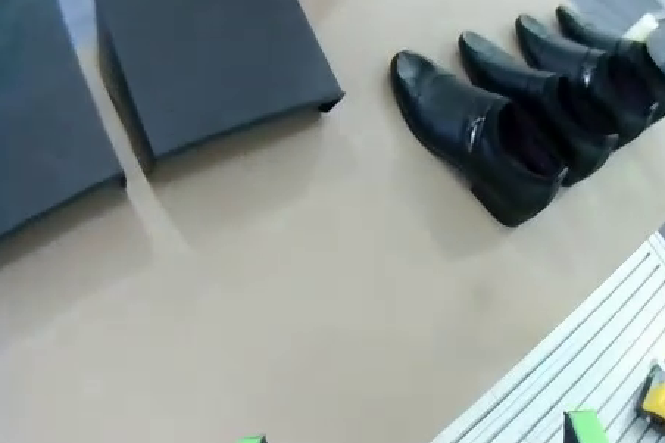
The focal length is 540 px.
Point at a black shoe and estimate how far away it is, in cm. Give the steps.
Pixel: (473, 128)
Endpoints: (443, 158), (504, 98)
Apparent size = √((504 - 443)² + (158 - 98)²) = 86 px
Physical size ≈ 10.2 cm
Depth = focal length × physical size / apparent size = 540 × 10.2 / 86 = 64.0 cm
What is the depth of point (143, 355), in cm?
43.3
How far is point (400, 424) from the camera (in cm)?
50.8
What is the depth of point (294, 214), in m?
0.543
